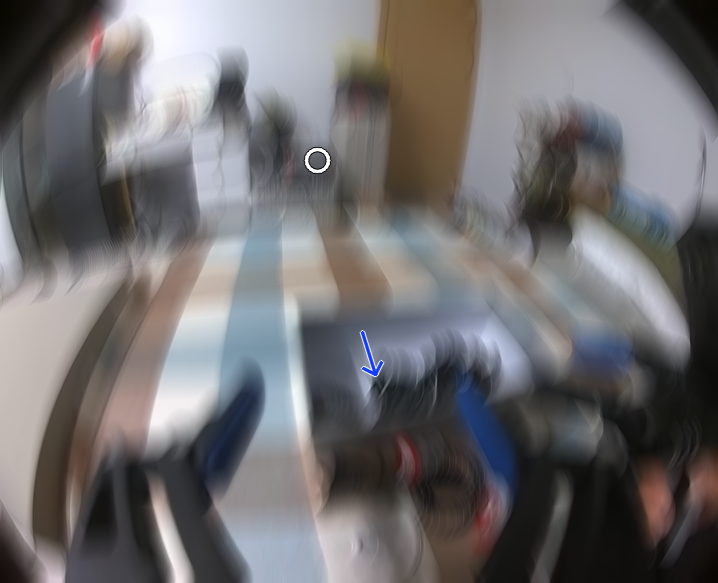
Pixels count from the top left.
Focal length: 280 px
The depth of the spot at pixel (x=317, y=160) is 125 centimetres.
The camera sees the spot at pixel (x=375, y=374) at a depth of 19 centimetres.
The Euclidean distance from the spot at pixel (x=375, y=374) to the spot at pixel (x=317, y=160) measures 134 centimetres.
